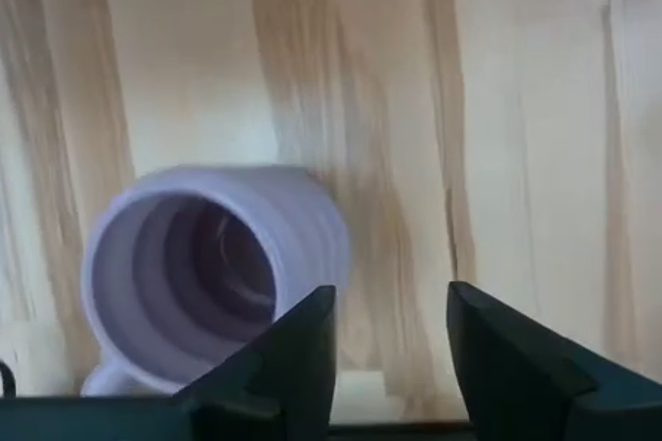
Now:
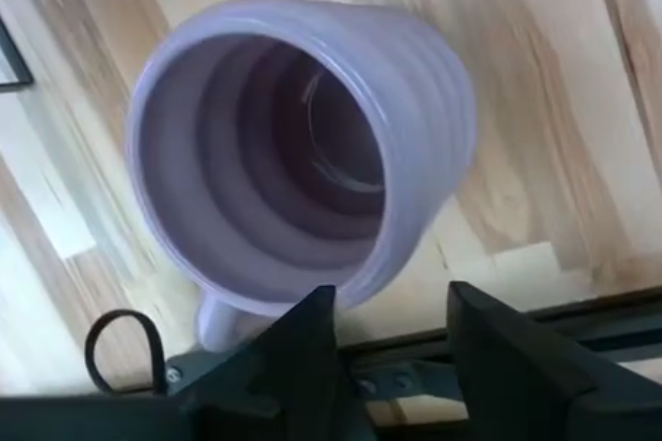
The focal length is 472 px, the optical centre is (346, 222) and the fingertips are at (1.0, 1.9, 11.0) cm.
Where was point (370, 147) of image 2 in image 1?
[268, 275]
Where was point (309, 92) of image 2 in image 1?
[222, 229]
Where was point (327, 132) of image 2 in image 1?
[235, 257]
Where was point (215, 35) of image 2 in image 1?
[167, 192]
